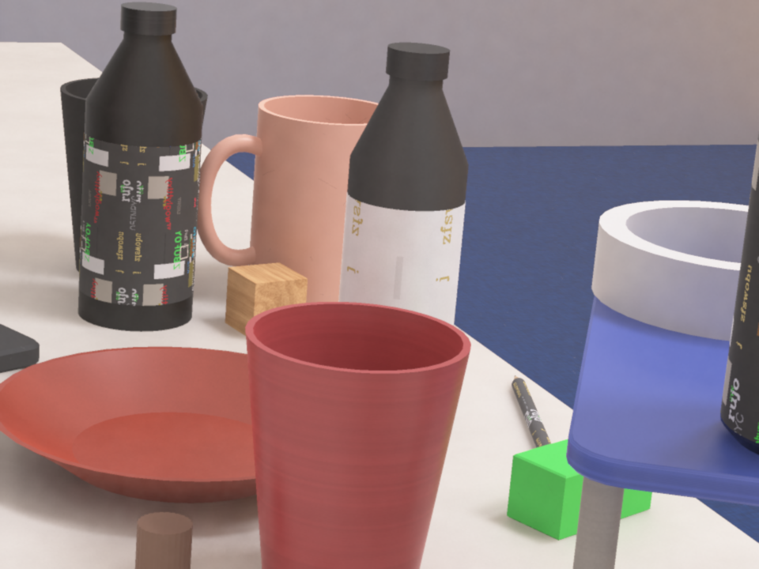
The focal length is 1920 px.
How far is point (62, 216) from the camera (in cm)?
126.6
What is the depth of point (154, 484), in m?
0.798
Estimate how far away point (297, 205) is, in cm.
107.7
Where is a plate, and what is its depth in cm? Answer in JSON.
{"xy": [140, 420], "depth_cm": 90.7}
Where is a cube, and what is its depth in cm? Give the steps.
Pixel: (261, 292)
Edge pixels: (226, 302), (306, 295)
Apparent size = sqrt((306 - 226)^2 + (302 - 295)^2) = 80 px
True size ≈ 4.6 cm
Distance from the camera = focal length * true size / apparent size = 1920 * 4.6 / 80 = 110.4 cm
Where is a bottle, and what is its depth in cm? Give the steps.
Pixel: (141, 181)
Edge pixels: (83, 164), (199, 169)
Apparent size = sqrt((199 - 83)^2 + (169 - 164)^2) = 116 px
True size ≈ 6.3 cm
Distance from the camera = focal length * true size / apparent size = 1920 * 6.3 / 116 = 104.3 cm
